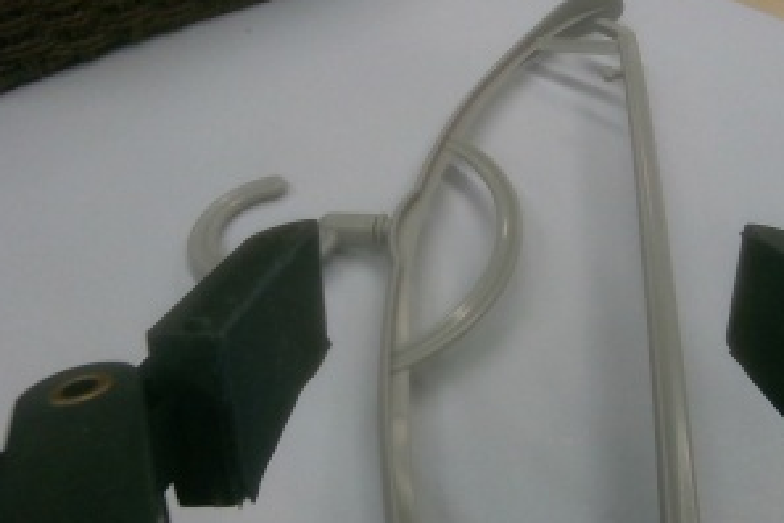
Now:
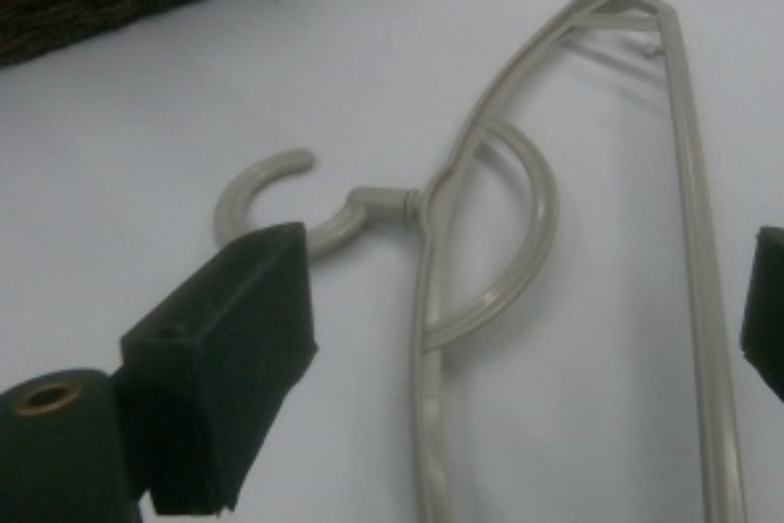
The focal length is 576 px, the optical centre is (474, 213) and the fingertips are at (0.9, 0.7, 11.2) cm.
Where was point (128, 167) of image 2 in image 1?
[102, 198]
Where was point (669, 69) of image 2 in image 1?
[628, 91]
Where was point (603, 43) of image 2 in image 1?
[566, 65]
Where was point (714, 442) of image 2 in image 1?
[668, 450]
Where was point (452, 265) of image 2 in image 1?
[421, 287]
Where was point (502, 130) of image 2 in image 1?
[469, 154]
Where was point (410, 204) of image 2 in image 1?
[379, 229]
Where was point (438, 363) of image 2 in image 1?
[407, 383]
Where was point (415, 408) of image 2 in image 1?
[385, 428]
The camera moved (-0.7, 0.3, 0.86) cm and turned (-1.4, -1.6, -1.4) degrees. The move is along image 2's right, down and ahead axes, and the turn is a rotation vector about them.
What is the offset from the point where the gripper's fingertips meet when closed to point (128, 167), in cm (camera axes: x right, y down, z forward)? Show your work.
Match in image 1: (102, 198)
Lens distortion: small
Corrected for the turn = (102, 198) rotated by (1.4, 1.6, 1.4) degrees = (125, 176)
Parallax in y = 176 − 167 = 9 px, too small to triangulate
Depth by eye ≈ 24.6 cm
Right of the camera = (x − centre x) × depth / focal length = (128 − 474) × 24.6 / 576 = -14.8 cm
Down from the camera = (y − centre y) × depth / focal length = (167 − 213) × 24.6 / 576 = -2.0 cm
From the fingertips = (right, down, depth) − fingertips = (-14.8, -2.0, 24.6) − (0.9, 0.7, 11.2) = (-15.7, -2.7, 13.4) cm
Would closing now pinch that exact spot? no
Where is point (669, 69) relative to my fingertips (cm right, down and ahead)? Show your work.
Match in image 1: (628, 91)
Lens distortion: small
Corrected for the turn = (628, 91) rotated by (1.4, 1.6, 1.4) degrees = (649, 79)
Parallax in x = 649 − 669 = -20 px
Pixels from centre = 649 − 474 = 175 px
Depth = (focal length × move right − pixels from centre × move ahead) / parallax = (576 × (-0.7) − 175 × 0.86) / (-20) = (-403.2 − 150.5) / (-20) = -553.7 / (-20) = 27.7 cm
Right of the camera = (x − centre x) × depth / focal length = (669 − 474) × 27.7 / 576 = 9.4 cm
Down from the camera = (y − centre y) × depth / focal length = (69 − 213) × 27.7 / 576 = -6.9 cm
From the fingertips = (right, down, depth) − fingertips = (9.4, -6.9, 27.7) − (0.9, 0.7, 11.2) = (8.5, -7.6, 16.5) cm
Would closing now pinch that exact spot? no
